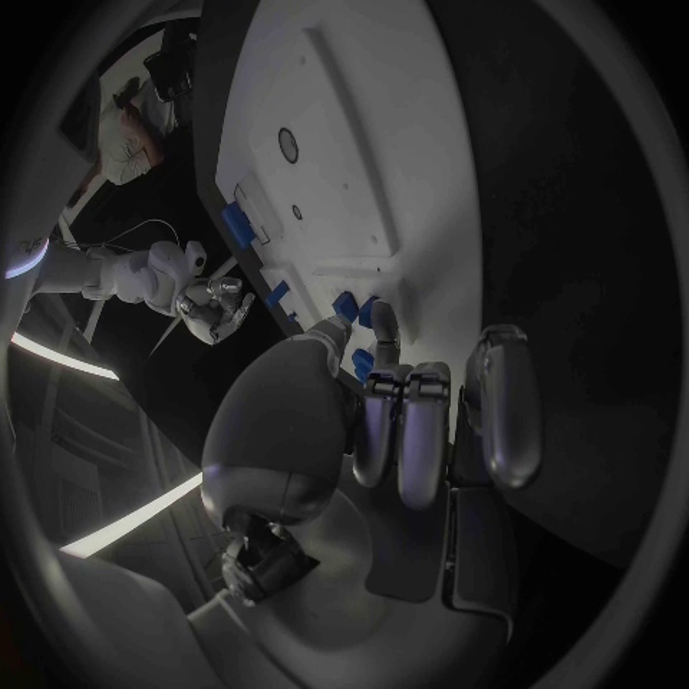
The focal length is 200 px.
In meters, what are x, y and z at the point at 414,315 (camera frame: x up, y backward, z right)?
(0.019, -0.150, 0.052)

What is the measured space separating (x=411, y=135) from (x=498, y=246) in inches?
2.36

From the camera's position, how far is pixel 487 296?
0.095 meters

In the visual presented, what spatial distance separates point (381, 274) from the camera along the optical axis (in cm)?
14.4

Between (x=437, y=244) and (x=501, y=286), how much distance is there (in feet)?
0.134

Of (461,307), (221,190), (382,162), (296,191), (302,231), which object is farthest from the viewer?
(221,190)

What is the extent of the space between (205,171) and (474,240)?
506 mm

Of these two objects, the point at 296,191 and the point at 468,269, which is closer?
the point at 468,269

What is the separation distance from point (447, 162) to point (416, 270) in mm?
60

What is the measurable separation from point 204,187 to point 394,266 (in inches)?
22.53

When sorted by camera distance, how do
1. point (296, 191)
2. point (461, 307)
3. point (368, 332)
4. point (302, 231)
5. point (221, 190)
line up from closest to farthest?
point (461, 307) < point (296, 191) < point (302, 231) < point (368, 332) < point (221, 190)

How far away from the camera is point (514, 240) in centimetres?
6.7

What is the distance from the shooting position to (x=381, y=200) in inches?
3.93

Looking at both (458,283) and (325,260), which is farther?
(325,260)

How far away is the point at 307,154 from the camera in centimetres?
10.4

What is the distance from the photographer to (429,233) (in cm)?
9.7

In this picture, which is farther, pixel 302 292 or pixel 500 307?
pixel 302 292

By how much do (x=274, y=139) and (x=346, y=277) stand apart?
111 mm

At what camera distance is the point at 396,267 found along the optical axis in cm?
13.2

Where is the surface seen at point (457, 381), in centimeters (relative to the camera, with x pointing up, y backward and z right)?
(-2.5, -16.0, 9.8)

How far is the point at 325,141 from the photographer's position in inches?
3.55

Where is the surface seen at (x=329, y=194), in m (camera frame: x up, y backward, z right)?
(0.082, -0.118, -0.013)

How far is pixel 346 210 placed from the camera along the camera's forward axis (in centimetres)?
11.7
